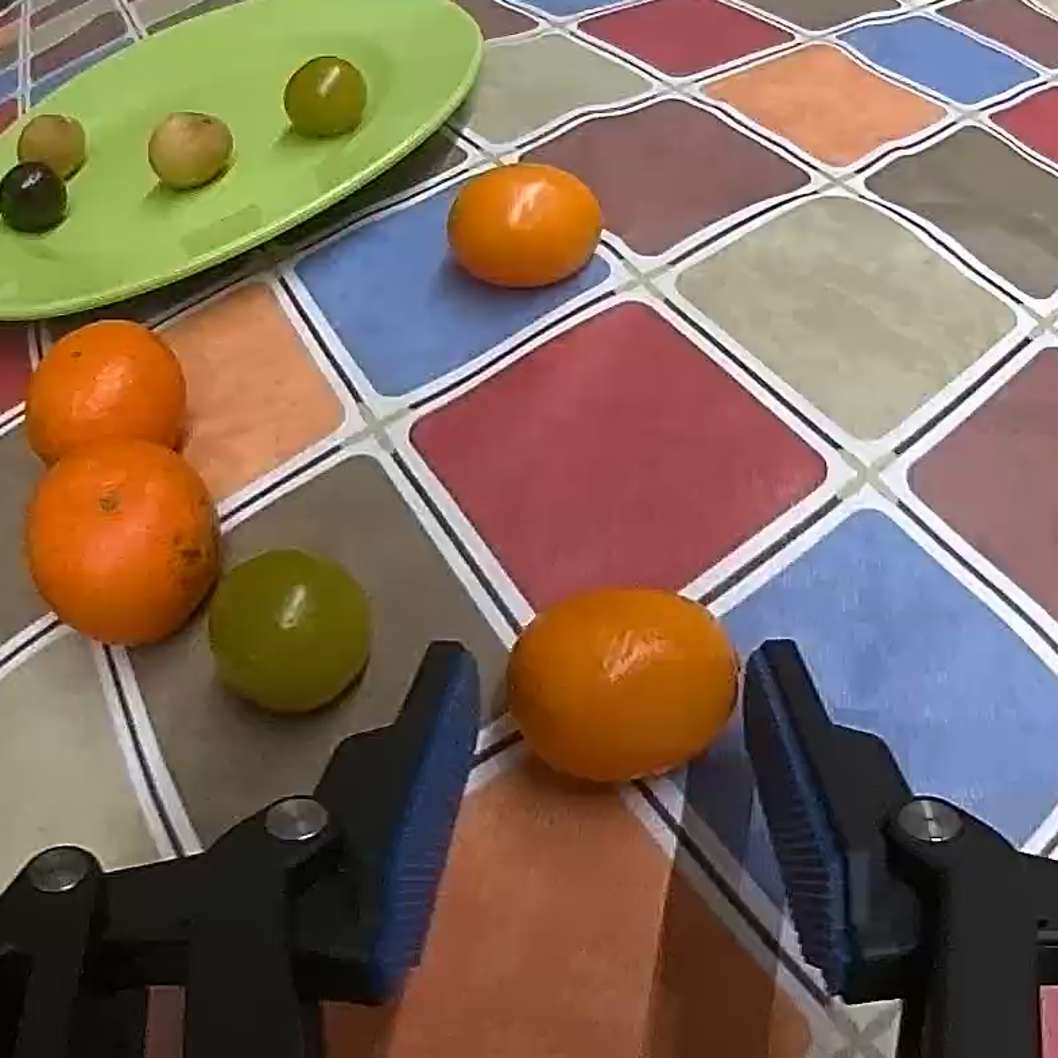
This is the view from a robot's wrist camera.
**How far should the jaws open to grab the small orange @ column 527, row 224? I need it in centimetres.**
3.7 cm

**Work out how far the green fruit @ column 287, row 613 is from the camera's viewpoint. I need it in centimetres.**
12.6 cm

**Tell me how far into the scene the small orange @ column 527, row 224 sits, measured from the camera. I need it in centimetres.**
19.0 cm

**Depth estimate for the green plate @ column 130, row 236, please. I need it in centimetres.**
23.1 cm

